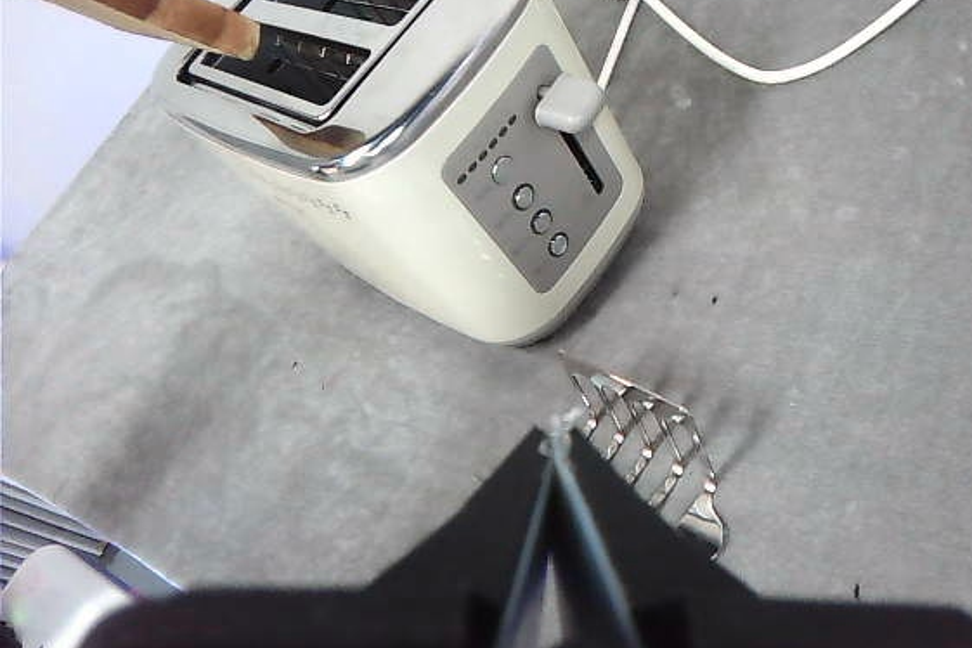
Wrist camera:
L/R of the rack at (650, 439) w.r.t. gripper	right
end effector approach offset of the rack at (650, 439)	23.5 cm
